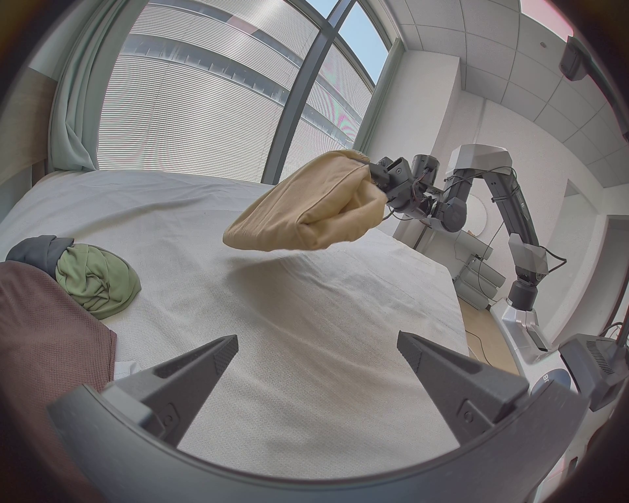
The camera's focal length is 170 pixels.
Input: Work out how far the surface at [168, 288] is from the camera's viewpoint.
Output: around 0.191 m
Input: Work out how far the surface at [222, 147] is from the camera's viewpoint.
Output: around 0.995 m
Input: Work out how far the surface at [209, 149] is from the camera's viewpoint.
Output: around 0.929 m
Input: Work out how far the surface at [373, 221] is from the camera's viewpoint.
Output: around 0.151 m
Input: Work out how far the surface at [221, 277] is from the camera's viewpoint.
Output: around 0.252 m
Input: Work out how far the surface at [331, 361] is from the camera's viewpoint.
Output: around 0.197 m
